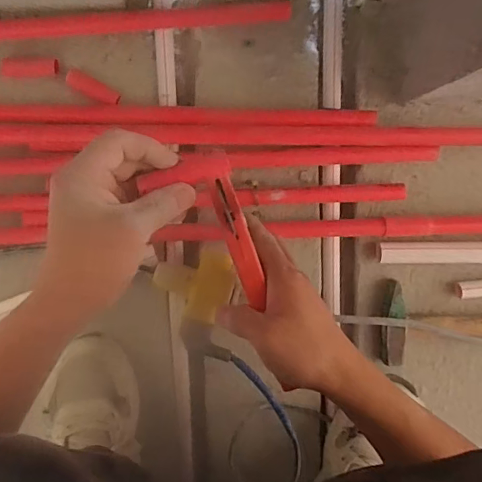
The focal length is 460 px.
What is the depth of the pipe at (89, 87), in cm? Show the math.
Edge pixels: (66, 73), (119, 102)
Physical size ≈ 6.9 cm
Apparent size = √((119 - 66)² + (102 - 73)²) = 60 px
Distance from the camera = focal length · physical size / apparent size = 460 · 6.9 / 60 = 52.9 cm
